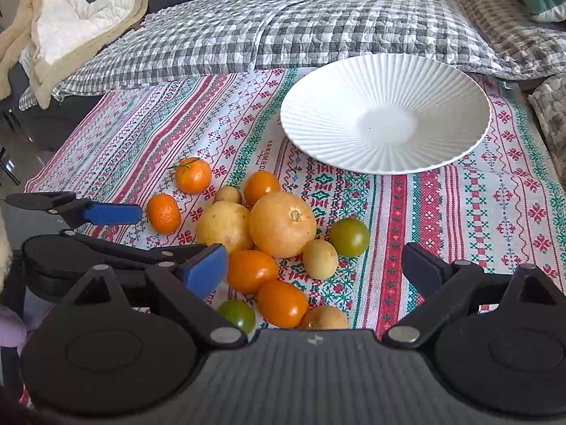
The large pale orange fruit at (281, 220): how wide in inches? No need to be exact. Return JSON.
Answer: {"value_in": 2}
